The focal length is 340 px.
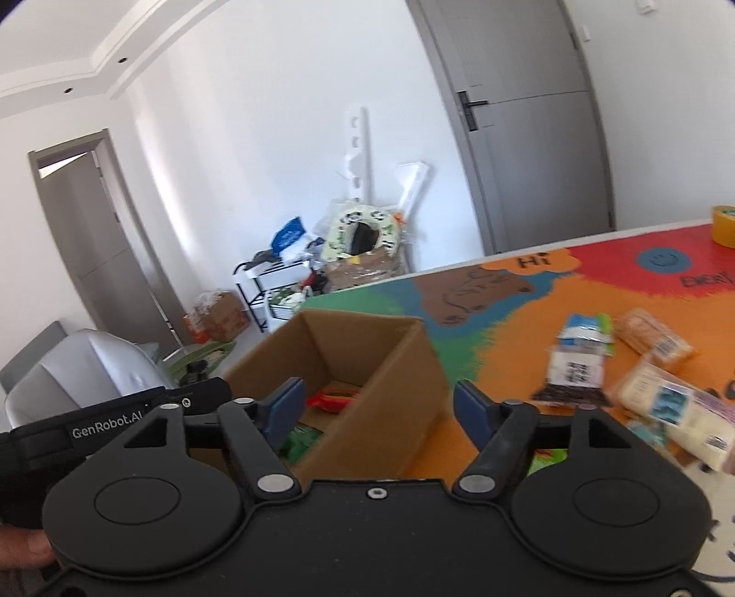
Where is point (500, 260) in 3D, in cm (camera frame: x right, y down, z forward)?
(20.5, -7.0, 54.4)

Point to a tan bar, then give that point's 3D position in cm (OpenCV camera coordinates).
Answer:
[653,340], at (25.5, 3.5, 24.1)

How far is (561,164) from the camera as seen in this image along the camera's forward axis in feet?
5.24

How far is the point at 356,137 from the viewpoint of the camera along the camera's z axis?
1741 millimetres

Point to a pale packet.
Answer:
(675,409)

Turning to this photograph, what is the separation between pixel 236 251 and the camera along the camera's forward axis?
232.5 cm

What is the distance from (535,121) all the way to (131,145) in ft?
9.39

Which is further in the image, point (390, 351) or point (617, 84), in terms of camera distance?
point (617, 84)

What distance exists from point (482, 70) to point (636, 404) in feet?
6.01

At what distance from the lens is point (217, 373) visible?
205.7 centimetres

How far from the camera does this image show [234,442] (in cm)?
7.0

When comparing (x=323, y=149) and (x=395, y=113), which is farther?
(x=323, y=149)

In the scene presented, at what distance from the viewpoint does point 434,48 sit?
143.4cm

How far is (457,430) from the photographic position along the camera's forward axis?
0.919ft

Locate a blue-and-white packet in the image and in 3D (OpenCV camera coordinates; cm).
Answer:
(584, 332), at (20.5, 2.9, 29.4)

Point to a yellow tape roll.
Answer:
[724, 225]

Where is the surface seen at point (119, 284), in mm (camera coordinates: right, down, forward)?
(-2015, -148, 2142)

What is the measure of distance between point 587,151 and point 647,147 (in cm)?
53.8

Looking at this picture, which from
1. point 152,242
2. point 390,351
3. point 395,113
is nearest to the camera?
point 390,351

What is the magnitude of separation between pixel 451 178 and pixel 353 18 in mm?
1099

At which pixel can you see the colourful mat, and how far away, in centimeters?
(506,322), 39.5 centimeters

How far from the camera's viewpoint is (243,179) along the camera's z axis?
2027mm
